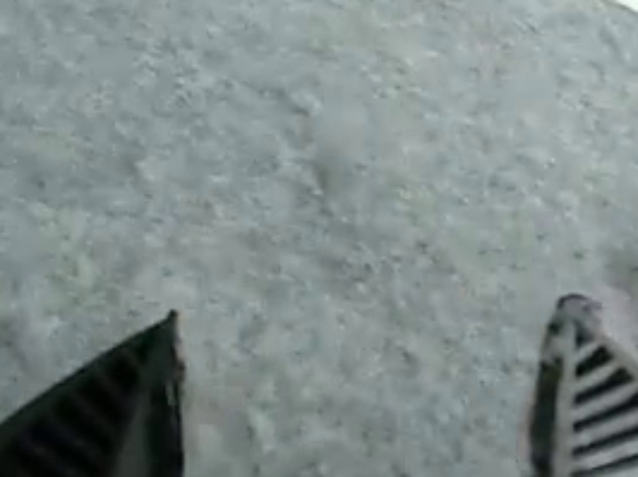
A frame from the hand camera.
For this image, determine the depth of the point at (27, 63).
0.277 metres.
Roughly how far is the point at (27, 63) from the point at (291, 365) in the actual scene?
0.105 metres.
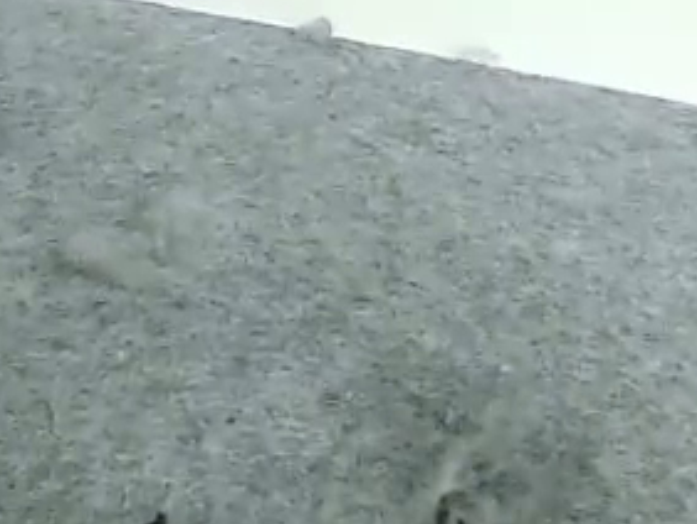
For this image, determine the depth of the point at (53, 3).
0.412 metres.
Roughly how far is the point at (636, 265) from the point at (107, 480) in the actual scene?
0.185 metres.
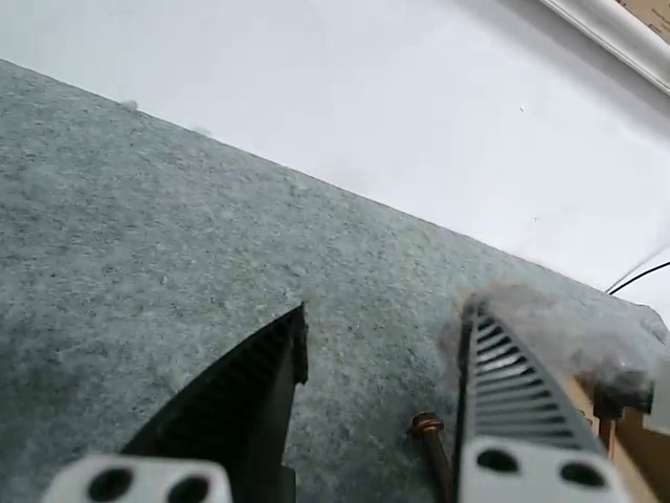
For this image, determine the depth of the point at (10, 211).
0.254 metres.
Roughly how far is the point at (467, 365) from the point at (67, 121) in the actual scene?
0.343 metres.
